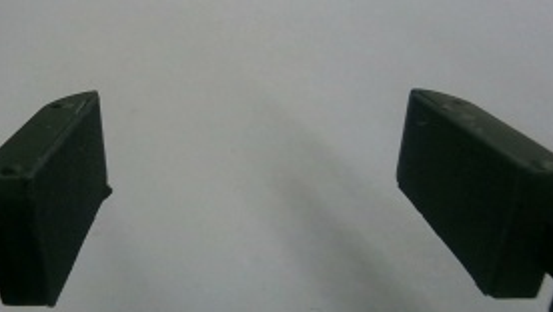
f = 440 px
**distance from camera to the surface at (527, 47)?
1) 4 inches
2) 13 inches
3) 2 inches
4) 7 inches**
4)

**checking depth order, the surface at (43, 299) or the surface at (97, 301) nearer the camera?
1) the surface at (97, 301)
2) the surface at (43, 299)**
2)

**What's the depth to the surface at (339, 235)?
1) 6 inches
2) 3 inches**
1)

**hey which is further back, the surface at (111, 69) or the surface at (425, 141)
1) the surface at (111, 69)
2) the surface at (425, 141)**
1)

